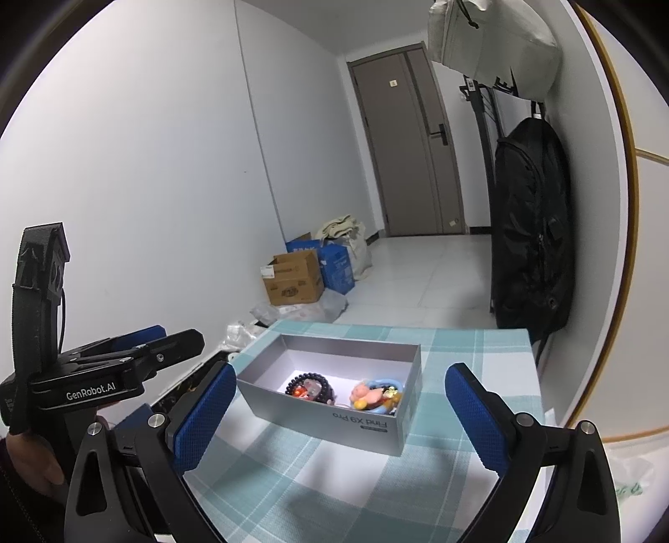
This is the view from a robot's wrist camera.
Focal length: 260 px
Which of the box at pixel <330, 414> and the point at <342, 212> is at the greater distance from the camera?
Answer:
the point at <342, 212>
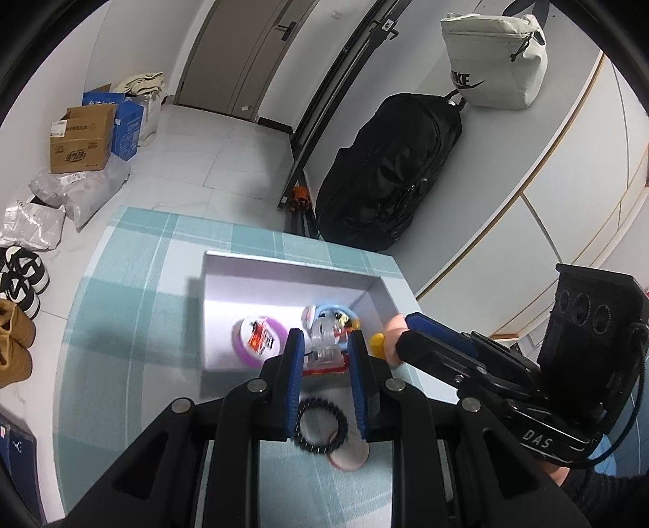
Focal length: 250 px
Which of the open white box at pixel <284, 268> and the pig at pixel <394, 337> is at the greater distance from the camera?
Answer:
the open white box
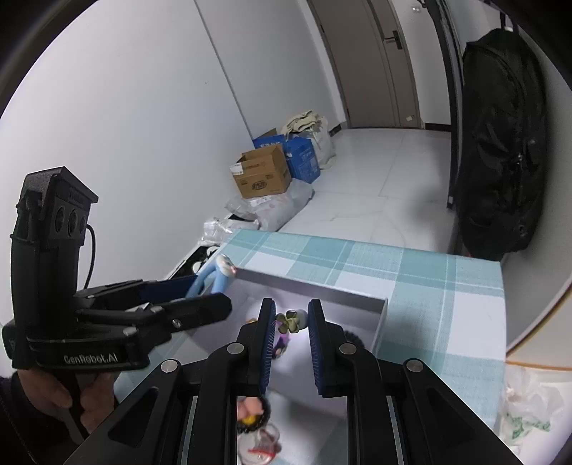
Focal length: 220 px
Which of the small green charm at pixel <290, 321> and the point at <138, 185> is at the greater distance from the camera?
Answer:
the point at <138, 185>
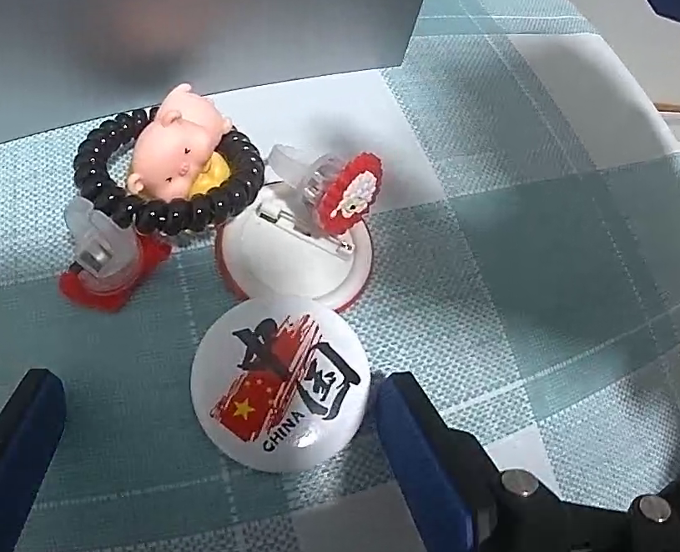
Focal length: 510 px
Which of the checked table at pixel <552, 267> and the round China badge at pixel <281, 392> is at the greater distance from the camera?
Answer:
the checked table
